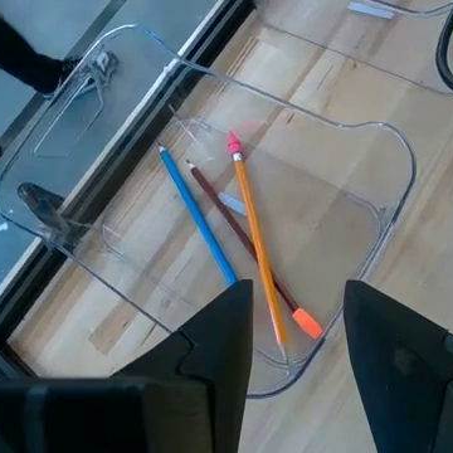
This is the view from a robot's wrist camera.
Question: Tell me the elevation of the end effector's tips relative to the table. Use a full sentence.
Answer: To bring its tips level with the table, the hand must descend 20.9 centimetres.

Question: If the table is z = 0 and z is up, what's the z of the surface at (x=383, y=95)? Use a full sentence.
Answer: Measured up from the table, the surface at (x=383, y=95) is at 0.0 centimetres.

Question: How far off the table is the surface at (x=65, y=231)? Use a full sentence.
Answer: Measured up from the table, the surface at (x=65, y=231) is at 2.0 centimetres.

